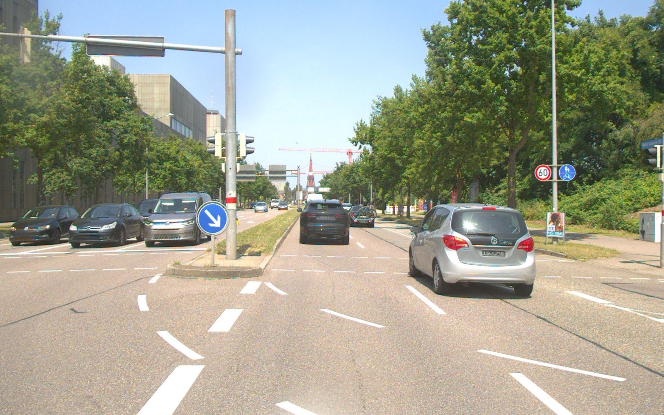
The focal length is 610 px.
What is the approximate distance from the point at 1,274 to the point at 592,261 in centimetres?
1552

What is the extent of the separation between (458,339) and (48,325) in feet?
16.3

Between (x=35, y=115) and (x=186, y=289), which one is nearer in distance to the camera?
(x=186, y=289)

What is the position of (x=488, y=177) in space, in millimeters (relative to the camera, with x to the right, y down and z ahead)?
(15772, -2913, 60878)

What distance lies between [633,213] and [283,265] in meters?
24.0

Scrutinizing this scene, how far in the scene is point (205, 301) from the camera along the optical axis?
9312 mm

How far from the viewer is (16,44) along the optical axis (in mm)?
15358

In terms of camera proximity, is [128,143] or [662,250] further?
[128,143]

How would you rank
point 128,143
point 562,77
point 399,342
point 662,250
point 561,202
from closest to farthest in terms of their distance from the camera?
point 399,342, point 662,250, point 562,77, point 561,202, point 128,143

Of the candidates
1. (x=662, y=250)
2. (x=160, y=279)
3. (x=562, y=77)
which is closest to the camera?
(x=160, y=279)

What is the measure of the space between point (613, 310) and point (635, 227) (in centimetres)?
2226

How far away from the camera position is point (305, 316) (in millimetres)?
8229

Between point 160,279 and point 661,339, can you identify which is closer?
point 661,339

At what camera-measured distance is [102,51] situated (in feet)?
51.8

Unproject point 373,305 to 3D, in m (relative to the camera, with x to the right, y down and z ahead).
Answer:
(0.62, 1.41, 9.18)

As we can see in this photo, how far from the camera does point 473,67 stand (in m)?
26.5

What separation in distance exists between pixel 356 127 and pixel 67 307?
52.6 m

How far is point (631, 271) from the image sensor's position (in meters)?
15.4

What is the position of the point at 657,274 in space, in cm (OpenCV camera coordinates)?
(793, 156, 1478)

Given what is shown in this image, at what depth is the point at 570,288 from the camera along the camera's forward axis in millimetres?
11869

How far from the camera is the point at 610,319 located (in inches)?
335

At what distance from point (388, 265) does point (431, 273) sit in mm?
3681

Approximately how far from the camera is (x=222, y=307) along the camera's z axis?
346 inches
